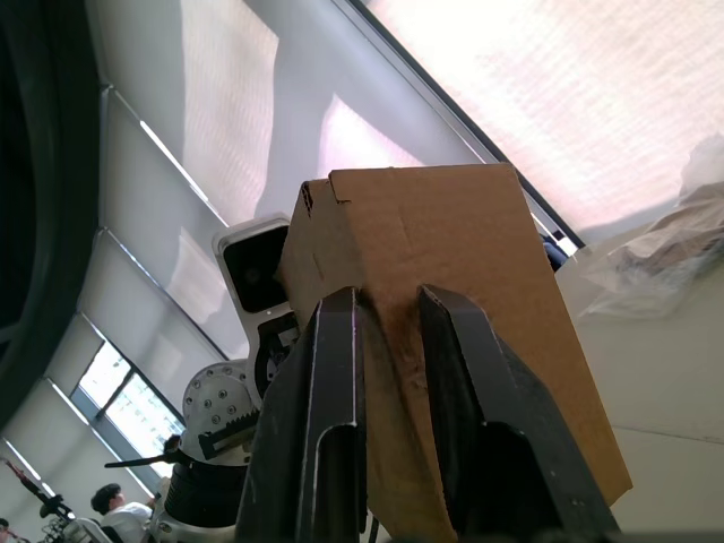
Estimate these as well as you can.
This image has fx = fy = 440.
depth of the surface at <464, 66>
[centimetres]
99.8 cm
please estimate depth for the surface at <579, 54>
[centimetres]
80.0 cm
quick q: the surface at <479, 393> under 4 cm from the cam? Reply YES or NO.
NO
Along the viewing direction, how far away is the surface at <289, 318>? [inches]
9.8 in
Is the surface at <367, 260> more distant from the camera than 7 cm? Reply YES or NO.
YES
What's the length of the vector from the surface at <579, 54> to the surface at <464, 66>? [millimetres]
267 mm
